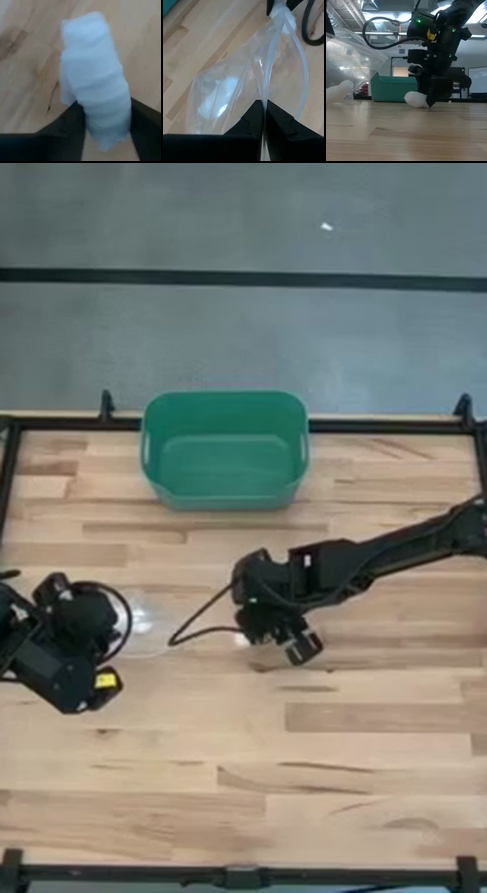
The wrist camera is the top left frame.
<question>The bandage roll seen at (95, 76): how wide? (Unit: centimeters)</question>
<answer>4.1cm or so.</answer>
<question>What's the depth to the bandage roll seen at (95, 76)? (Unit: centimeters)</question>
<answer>I'd estimate 7.6cm.</answer>
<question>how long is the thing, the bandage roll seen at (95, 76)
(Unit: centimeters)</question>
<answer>About 7.8cm.</answer>
